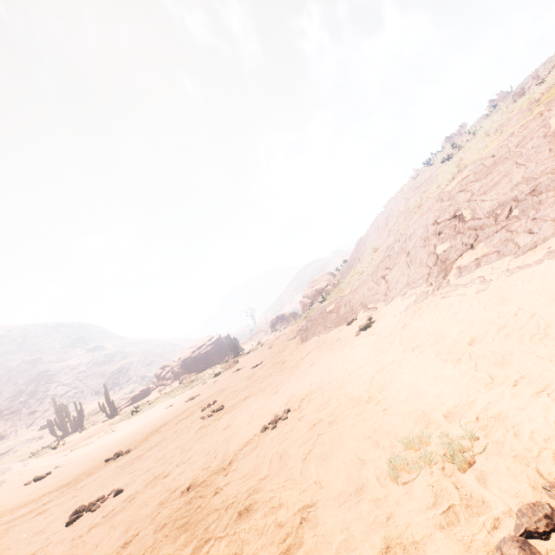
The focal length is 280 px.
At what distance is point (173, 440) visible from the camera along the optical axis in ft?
21.0

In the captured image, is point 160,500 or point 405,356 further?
point 405,356

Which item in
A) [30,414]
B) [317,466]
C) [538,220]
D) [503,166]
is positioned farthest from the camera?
[30,414]

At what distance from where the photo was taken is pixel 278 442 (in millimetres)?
3533

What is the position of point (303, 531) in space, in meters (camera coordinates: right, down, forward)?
(0.17, 1.72, 1.89)

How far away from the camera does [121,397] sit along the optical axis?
60062 millimetres

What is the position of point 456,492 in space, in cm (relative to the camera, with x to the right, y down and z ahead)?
(103, 124, 160)

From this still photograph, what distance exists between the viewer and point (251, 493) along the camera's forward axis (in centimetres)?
267

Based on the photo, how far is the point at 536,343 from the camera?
8.82ft

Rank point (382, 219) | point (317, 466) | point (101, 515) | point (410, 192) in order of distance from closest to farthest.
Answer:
point (317, 466), point (101, 515), point (410, 192), point (382, 219)

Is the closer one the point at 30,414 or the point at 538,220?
the point at 538,220

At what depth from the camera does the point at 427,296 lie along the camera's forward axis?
576 centimetres

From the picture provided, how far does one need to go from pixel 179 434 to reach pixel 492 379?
661 cm

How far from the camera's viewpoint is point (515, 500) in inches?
56.2

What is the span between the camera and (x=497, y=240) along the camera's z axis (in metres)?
5.07

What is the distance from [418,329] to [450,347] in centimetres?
125

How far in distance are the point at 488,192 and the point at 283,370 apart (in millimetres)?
7064

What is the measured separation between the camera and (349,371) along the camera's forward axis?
16.9ft

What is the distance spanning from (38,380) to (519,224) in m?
93.9

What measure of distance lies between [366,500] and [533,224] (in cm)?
517

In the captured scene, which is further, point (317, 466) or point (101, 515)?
point (101, 515)

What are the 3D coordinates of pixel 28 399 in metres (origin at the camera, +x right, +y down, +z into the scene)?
(-57.56, 28.13, 64.06)

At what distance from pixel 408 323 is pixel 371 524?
4250mm
